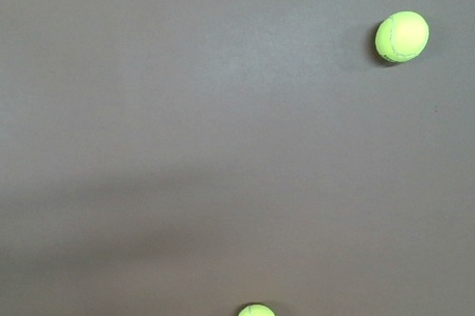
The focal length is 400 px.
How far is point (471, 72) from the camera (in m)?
0.587
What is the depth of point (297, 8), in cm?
57.5
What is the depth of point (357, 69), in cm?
59.2
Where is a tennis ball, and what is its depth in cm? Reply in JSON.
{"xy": [402, 34], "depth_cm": 52.9}
